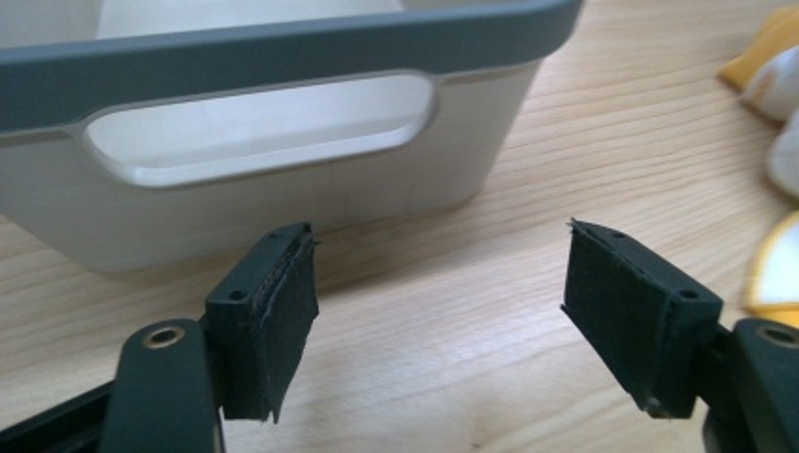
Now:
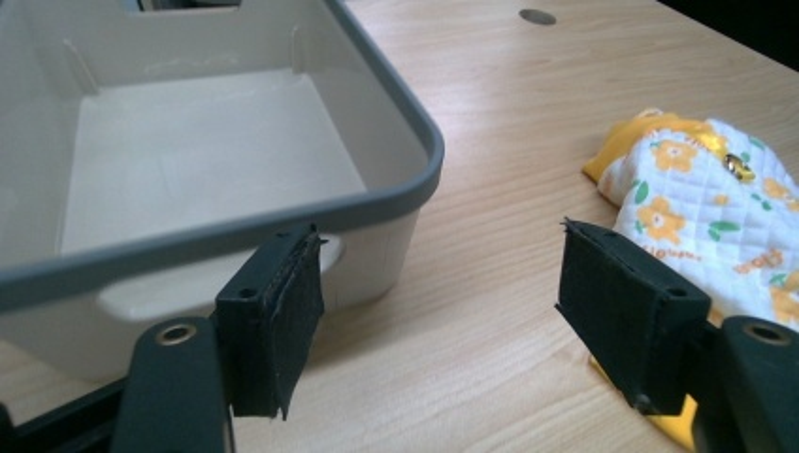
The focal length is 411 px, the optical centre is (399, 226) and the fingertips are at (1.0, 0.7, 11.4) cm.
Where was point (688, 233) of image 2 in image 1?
out of view
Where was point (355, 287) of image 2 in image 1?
[433, 185]
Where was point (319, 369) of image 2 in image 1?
[384, 285]
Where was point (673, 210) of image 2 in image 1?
out of view
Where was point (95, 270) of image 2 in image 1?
[79, 81]
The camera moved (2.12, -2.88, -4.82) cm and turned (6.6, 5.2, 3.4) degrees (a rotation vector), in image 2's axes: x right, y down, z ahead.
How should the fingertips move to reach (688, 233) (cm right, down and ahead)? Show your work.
In image 1: out of view, so can't triangulate
Estimated depth ≈ 23.6 cm
Right of the camera ≈ 16.8 cm
Down from the camera ≈ 0.4 cm
From the fingertips = (right, down, depth) - fingertips = (16.8, 0.4, 23.6) - (1.0, 0.7, 11.4) = (15.8, -0.3, 12.2) cm
Between the fingers? no
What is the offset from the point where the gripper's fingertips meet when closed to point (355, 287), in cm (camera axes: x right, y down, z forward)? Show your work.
In image 1: (433, 185)
Lens distortion: small
With the camera's turn undone = (433, 185) rotated by (-6.6, -5.2, -3.4) degrees = (394, 232)
Shift in y = 232 - 287 = -55 px
Pixels from centre = 232 - 226 = 6 px
Depth = (focal length * move down - pixels from centre * move ahead) / shift = (411 * (-2.88) - 6 * (-4.82)) / (-55) = (-1183.68 - (-28.92)) / (-55) = -1154.76 / (-55) = 21.0 cm
Right of the camera = (x - centre x) * depth / focal length = (355 - 399) * 21.0 / 411 = -2.2 cm
Down from the camera = (y - centre y) * depth / focal length = (287 - 226) * 21.0 / 411 = 3.1 cm
From the fingertips = (right, down, depth) - fingertips = (-2.2, 3.1, 21.0) - (1.0, 0.7, 11.4) = (-3.2, 2.4, 9.6) cm
Between the fingers? no
